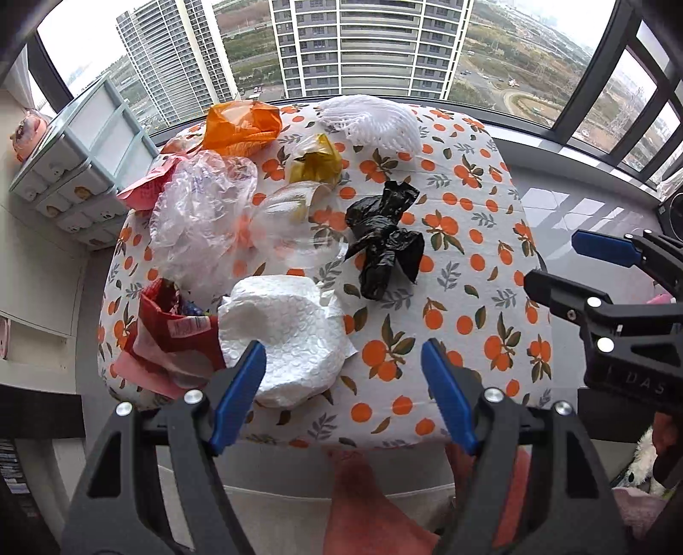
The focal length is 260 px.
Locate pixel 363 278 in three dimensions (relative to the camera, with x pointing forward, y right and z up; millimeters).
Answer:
(233, 18, -1)

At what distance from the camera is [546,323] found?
0.851ft

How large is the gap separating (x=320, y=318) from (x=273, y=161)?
24.6 cm

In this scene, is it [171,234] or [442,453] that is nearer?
[171,234]

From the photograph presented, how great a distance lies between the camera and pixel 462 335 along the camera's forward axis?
25.7cm

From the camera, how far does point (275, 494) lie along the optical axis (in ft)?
2.27

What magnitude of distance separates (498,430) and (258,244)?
11.47 inches

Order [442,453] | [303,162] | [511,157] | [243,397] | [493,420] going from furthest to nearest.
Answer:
[511,157] → [442,453] → [303,162] → [243,397] → [493,420]

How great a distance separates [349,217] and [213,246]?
0.475 ft

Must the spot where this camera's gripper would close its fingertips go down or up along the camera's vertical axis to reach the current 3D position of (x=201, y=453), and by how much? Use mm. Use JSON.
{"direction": "down", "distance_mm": 18}

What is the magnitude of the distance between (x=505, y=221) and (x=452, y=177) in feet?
0.32

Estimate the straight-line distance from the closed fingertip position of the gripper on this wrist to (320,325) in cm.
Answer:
9.1

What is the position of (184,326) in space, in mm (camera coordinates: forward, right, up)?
(204, -145, -45)

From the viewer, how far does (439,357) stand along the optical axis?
0.339 ft

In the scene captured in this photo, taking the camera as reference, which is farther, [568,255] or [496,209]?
[568,255]

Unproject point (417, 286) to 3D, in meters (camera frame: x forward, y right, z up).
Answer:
(0.276, 0.080, -0.010)

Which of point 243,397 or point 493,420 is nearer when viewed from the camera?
point 493,420

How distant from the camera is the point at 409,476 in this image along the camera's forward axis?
715mm

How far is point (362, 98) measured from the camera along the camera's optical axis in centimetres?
31.2

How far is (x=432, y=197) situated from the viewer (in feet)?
1.04

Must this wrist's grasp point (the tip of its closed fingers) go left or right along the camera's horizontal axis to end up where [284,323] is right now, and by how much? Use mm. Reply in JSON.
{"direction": "left", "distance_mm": 49}

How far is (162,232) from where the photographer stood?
230 millimetres

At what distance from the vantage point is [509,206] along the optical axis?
1.036ft

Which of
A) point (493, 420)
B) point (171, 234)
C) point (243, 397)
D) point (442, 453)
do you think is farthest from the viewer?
point (442, 453)

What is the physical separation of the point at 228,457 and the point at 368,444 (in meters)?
0.84

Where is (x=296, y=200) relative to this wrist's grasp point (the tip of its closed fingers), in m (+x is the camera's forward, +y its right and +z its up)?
(0.084, -0.039, 0.100)

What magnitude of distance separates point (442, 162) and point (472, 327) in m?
0.24
